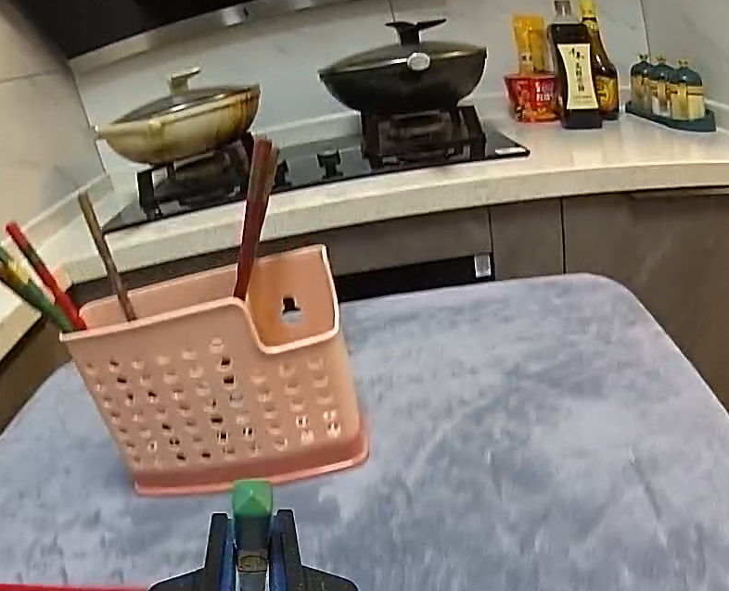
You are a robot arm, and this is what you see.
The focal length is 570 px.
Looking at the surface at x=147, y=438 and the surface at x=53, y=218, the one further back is the surface at x=53, y=218.
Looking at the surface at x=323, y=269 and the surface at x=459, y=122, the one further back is the surface at x=459, y=122.
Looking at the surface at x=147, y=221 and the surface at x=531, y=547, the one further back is the surface at x=147, y=221.
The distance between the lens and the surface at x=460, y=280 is 35 inches.
